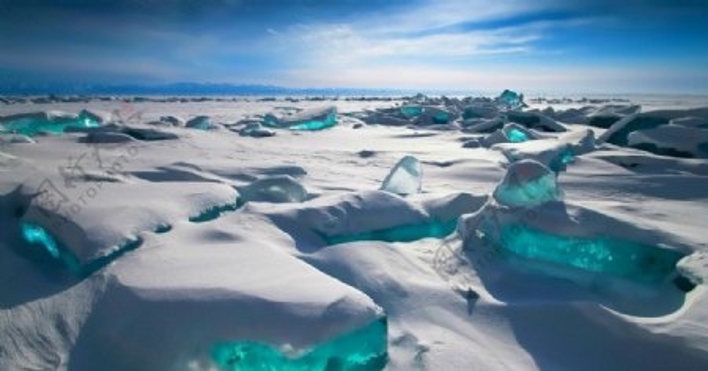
the transparent ice shard located at (x=592, y=253) observed depth - 2.43 meters
point (x=334, y=318)-the snow-covered ice block located at (x=370, y=216) closer to camera - Point (x=334, y=318)
proximity winner point (x=419, y=316) vs point (x=420, y=224) - Point (x=419, y=316)
